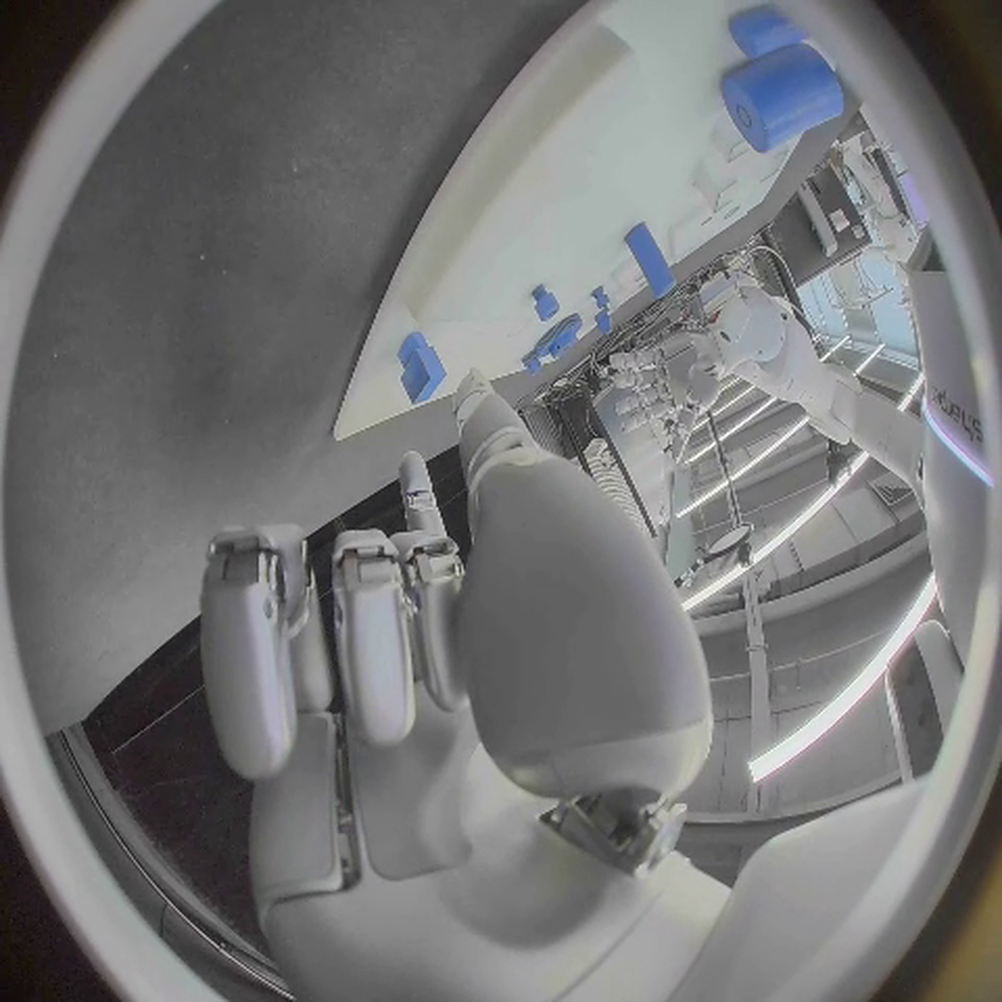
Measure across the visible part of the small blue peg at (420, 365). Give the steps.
Real size ≈ 2.0 cm
Edge pixels: (402, 375), (438, 357)
Size in the image = √((438 − 402)² + (375 − 357)²) = 40 px
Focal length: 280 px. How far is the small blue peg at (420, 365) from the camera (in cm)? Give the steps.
Distance = focal length × real size ÷ size in the image = 280 × 2.0 ÷ 40 = 14.0 cm
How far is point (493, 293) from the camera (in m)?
0.121
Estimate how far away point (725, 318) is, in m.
0.275
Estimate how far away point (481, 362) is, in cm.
24.3
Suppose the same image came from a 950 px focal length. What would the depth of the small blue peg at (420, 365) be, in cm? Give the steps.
Distance = focal length × real size ÷ size in the image = 950 × 2.0 ÷ 40 = 47.5 cm
